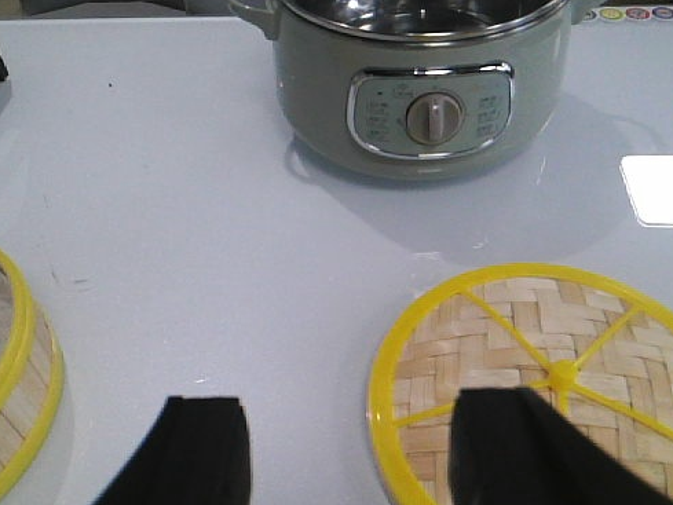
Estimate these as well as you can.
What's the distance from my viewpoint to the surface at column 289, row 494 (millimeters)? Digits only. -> 393
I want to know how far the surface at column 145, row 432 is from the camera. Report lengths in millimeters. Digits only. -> 423
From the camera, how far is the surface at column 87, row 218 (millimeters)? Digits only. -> 560
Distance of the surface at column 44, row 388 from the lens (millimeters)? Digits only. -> 421
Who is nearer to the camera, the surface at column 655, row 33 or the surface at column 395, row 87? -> surface at column 395, row 87
